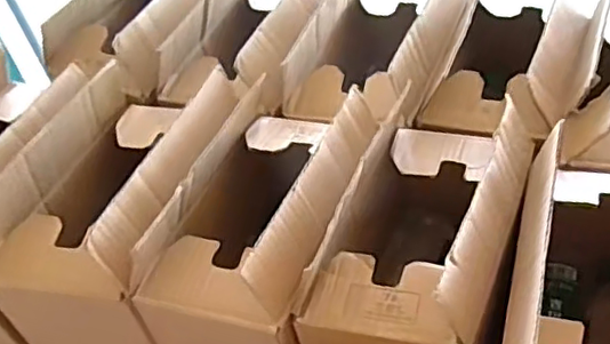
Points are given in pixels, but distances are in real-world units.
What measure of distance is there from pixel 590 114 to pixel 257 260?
0.31m

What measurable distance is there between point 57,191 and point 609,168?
496mm

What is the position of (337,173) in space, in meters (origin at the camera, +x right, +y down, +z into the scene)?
(0.028, 0.001, 0.566)

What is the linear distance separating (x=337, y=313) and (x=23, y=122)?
0.33 m

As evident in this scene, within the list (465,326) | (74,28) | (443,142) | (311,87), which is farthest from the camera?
(74,28)

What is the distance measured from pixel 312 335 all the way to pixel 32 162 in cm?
29.1

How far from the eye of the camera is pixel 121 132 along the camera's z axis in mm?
686

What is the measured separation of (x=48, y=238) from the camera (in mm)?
597

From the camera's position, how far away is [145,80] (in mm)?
729

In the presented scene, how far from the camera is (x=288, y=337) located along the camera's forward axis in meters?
0.53

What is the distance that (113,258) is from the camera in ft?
1.78

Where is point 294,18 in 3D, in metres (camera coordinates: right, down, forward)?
(-0.010, -0.156, 0.704)

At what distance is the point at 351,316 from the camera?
51.1cm

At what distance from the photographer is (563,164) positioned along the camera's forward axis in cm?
57.3

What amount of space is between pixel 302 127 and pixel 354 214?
4.39 inches

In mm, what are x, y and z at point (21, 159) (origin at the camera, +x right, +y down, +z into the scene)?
(-234, -10, 598)

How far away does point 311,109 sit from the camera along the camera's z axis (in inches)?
27.51

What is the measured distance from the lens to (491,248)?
1.680 ft

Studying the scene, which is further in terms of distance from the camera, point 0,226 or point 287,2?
point 287,2

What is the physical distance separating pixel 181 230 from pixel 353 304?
6.75 inches

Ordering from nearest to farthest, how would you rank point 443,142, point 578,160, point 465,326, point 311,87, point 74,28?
1. point 465,326
2. point 578,160
3. point 443,142
4. point 311,87
5. point 74,28

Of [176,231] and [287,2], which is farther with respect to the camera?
[287,2]

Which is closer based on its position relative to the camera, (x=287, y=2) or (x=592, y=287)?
(x=592, y=287)
